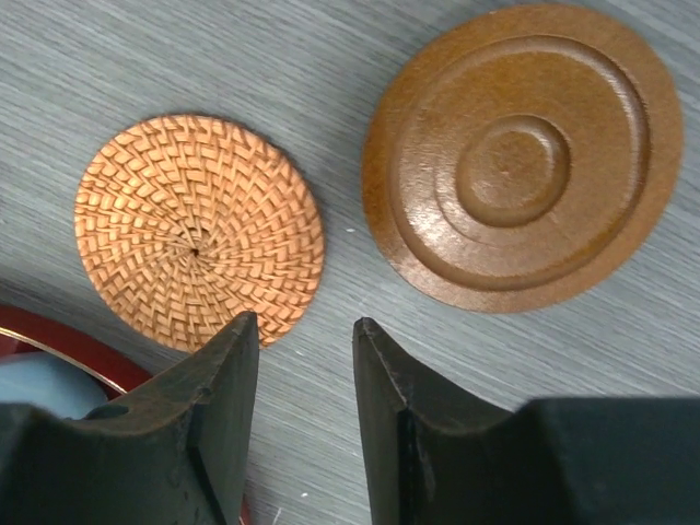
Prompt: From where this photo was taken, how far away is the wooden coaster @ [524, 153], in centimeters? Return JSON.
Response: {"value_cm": 17.4}

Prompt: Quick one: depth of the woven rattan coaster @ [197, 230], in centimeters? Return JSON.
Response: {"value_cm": 19.0}

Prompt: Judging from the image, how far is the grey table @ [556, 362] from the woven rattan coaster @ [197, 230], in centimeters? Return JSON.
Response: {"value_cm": 16.6}

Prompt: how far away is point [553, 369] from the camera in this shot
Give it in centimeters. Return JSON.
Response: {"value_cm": 21.7}

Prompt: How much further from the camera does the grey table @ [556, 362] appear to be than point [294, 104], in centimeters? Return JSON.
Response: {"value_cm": 3.9}

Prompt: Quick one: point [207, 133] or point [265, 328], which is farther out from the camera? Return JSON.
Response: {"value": "point [265, 328]"}

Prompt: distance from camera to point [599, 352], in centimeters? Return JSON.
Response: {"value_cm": 21.3}

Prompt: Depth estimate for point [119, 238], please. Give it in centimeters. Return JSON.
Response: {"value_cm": 19.3}

